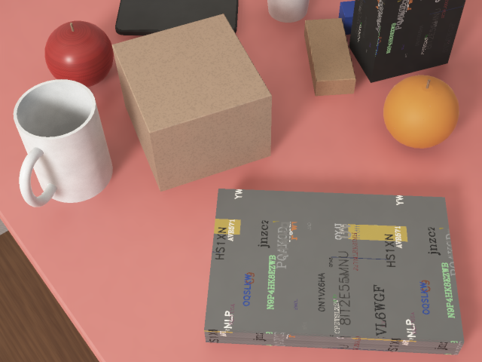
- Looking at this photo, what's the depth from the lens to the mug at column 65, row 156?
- Around 65.8 centimetres.
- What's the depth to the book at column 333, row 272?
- Around 63.2 centimetres.
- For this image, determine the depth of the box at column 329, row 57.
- Around 79.7 centimetres.
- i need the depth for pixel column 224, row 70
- Around 69.2 centimetres.
